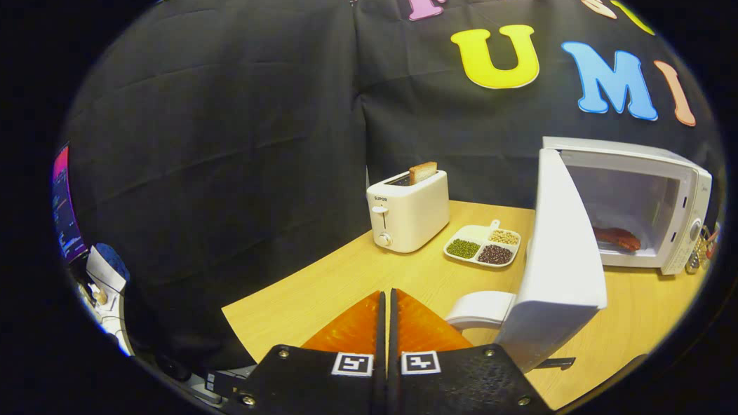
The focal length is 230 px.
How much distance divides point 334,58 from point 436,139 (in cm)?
58.1

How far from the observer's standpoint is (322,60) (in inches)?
28.56

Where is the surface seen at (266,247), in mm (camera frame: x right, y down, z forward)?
(-360, 158, 736)

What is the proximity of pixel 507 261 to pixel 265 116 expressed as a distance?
0.823 meters

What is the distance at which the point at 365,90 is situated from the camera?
0.890m

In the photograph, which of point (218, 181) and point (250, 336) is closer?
point (250, 336)

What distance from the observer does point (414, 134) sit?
33.30 inches

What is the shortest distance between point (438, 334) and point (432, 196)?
446mm

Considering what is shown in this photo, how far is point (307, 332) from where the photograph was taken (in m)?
0.317

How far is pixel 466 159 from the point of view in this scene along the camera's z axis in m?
0.754

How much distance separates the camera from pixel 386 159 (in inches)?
38.00

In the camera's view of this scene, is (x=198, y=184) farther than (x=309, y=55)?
No

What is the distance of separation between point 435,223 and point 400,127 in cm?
53.0

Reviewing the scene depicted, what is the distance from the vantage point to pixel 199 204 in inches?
22.12

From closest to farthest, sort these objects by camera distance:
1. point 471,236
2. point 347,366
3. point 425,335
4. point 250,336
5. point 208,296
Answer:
point 347,366 → point 425,335 → point 250,336 → point 471,236 → point 208,296

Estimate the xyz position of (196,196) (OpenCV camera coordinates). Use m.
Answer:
(-0.525, -0.033, 0.552)

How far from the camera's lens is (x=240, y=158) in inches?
24.93

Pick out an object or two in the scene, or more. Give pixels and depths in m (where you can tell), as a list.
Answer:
- wooden table (327, 291): 0.429 m
- white microwave (671, 220)
- handle (485, 308)
- divided white dish (482, 246): 0.458 m
- white toaster (407, 209): 0.461 m
